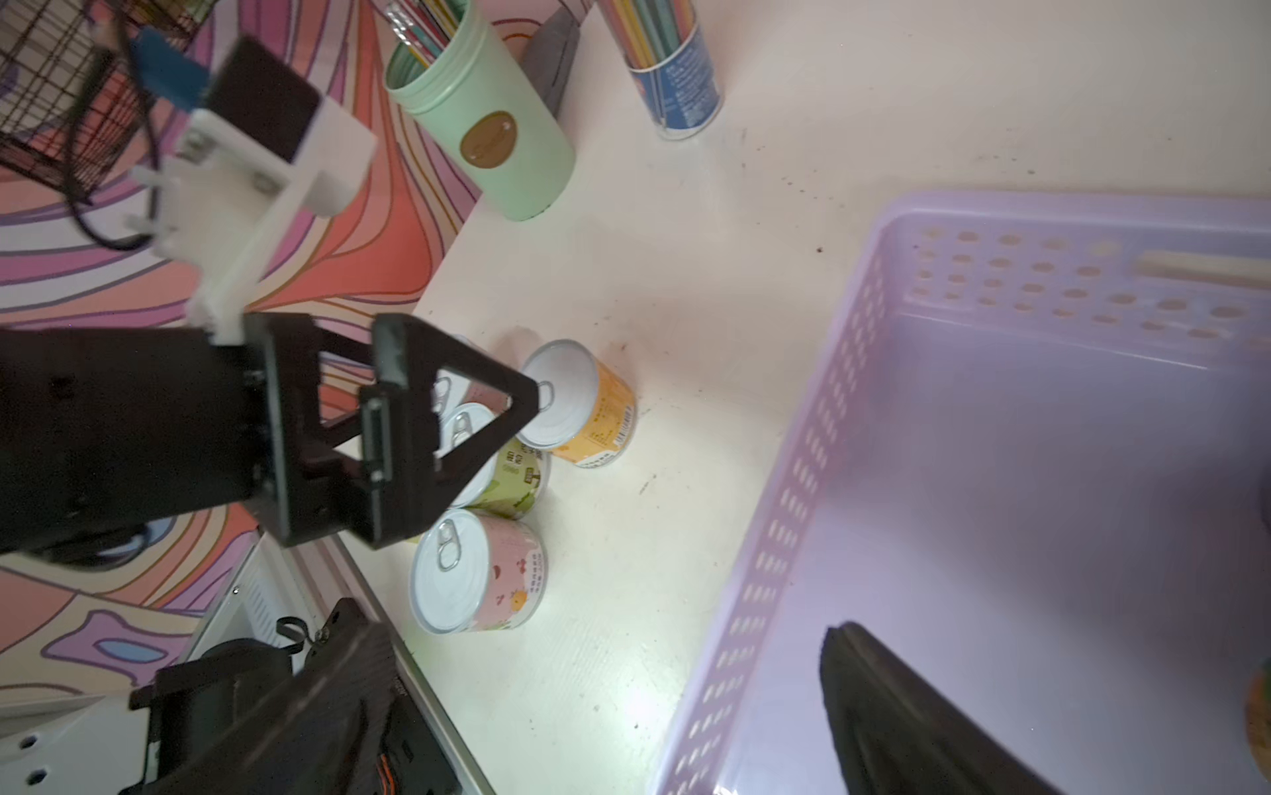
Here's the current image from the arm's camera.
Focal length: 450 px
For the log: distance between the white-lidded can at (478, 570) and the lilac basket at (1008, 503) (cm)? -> 29.9 cm.
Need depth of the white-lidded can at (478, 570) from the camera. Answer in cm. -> 29.0 cm.
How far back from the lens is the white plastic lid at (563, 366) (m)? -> 0.318 m.
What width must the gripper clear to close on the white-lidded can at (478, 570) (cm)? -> 9.4 cm.
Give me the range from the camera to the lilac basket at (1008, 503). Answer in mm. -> 223 mm.
